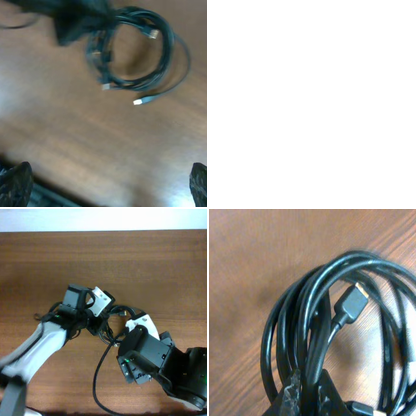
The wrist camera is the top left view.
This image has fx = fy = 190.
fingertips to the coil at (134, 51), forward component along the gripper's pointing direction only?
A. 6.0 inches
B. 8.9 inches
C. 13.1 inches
C. 13.1 inches
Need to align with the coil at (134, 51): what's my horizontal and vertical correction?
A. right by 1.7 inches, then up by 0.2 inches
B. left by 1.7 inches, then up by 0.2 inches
A. right by 1.7 inches, then up by 0.2 inches
